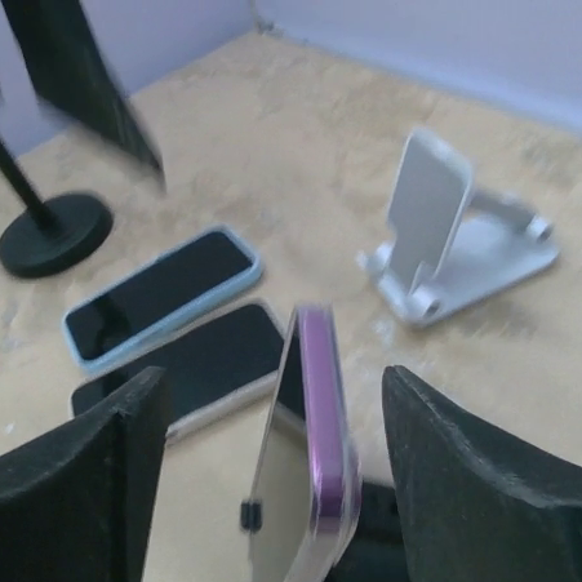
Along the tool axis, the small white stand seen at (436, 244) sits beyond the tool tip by 15.2 centimeters.
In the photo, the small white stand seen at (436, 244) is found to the right of the gripper.
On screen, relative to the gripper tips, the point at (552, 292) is higher.
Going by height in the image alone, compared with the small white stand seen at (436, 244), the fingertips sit lower.
